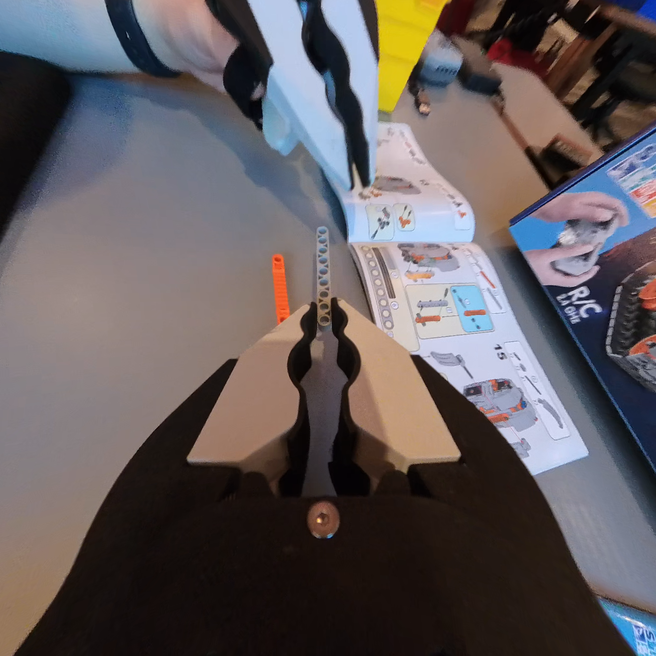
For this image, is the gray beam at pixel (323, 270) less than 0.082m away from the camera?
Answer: no
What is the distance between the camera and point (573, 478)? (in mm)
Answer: Roughly 175mm.
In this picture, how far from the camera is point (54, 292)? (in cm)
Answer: It's 15.6cm away.
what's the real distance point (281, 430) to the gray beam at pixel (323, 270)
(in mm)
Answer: I'd say 110mm.
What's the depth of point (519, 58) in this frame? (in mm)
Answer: I'd say 2049mm.
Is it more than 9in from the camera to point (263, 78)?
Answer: no
